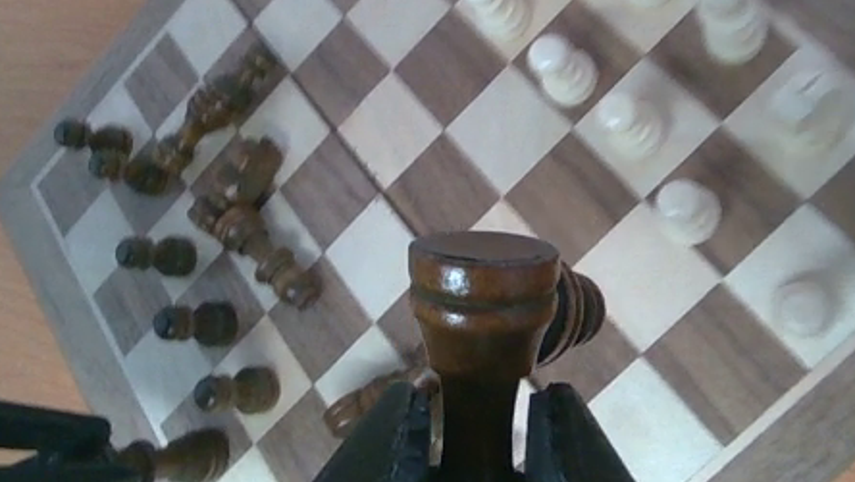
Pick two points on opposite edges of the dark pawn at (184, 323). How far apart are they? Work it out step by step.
Physical size ≈ 2.8 cm
Edges: (153, 323), (237, 323)
Size in the image = 237 - 153 = 84 px
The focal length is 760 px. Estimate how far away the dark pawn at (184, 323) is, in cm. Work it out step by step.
Distance = focal length · physical size / size in the image = 760 · 2.8 / 84 = 25.3 cm
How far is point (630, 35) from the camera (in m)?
0.226
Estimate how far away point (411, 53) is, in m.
0.255
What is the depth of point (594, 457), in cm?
6.9
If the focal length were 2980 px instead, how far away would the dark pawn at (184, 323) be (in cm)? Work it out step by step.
Distance = focal length · physical size / size in the image = 2980 · 2.8 / 84 = 99.3 cm
